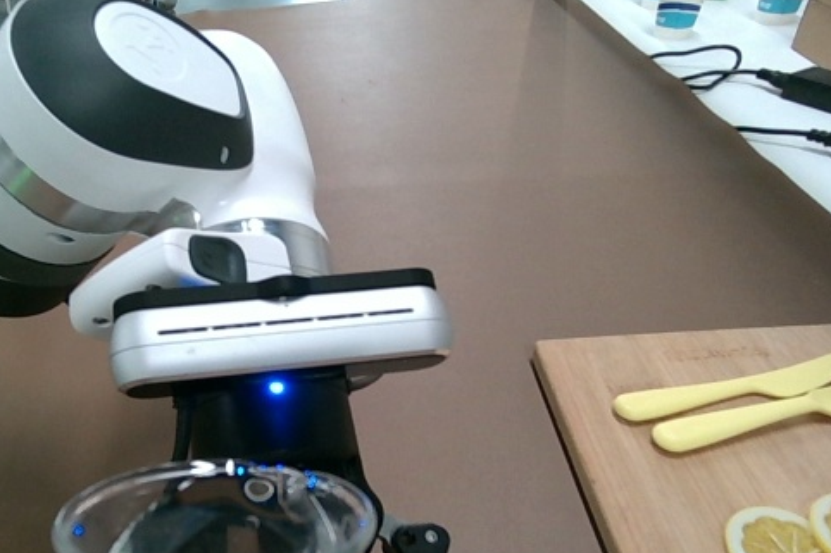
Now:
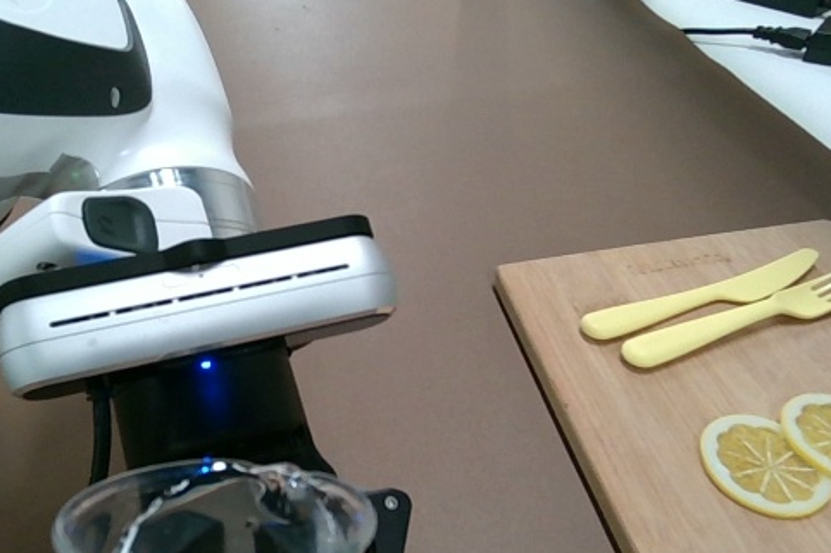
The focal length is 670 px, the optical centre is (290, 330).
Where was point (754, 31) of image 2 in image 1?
[808, 134]
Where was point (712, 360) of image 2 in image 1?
[743, 451]
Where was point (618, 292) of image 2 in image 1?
[652, 376]
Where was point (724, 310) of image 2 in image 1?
[759, 403]
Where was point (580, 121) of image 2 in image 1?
[628, 208]
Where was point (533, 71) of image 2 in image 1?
[585, 157]
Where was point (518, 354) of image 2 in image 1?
[550, 427]
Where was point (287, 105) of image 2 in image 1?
[346, 173]
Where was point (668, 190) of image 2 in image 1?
[710, 281]
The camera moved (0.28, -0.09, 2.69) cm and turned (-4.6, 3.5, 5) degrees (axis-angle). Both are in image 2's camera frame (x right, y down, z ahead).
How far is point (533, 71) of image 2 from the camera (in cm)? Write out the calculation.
Same point in image 1: (585, 157)
Lens distortion: small
With the camera's turn undone = (585, 157) rotated by (4.6, -3.5, -5) degrees = (526, 80)
Shift in y = 80 − 71 = 9 px, too small to triangulate
Depth by eye ≈ 70.7 cm
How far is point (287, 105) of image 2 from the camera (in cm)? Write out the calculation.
Same point in image 1: (346, 173)
Lens distortion: small
With the camera's turn undone = (346, 173) rotated by (4.6, -3.5, -5) degrees = (289, 113)
Shift in y = 113 − 105 = 8 px, too small to triangulate
Depth by eye ≈ 70.8 cm
